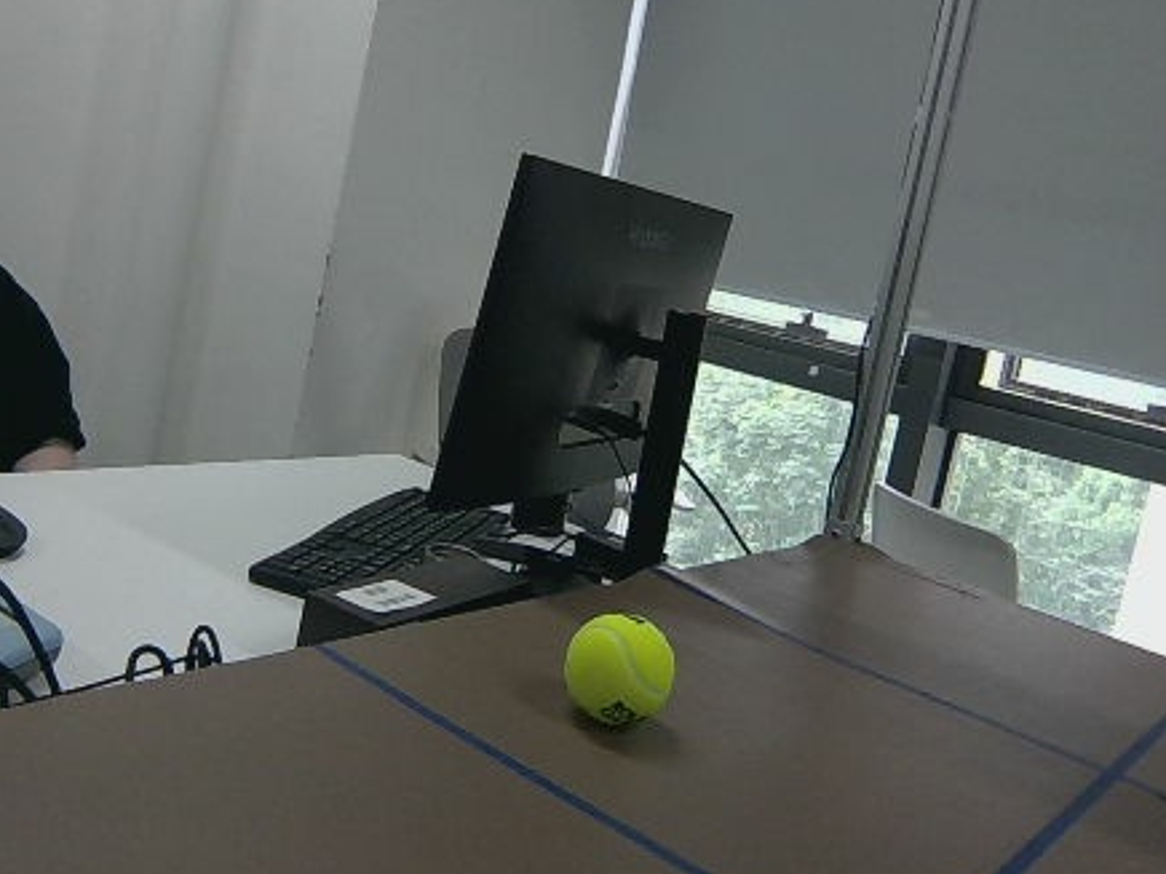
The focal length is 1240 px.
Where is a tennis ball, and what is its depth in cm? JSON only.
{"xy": [619, 666], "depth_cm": 75.2}
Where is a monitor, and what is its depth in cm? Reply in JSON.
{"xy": [589, 332], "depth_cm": 121.4}
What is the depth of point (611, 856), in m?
0.615
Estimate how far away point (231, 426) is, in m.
2.535
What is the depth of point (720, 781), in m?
0.722
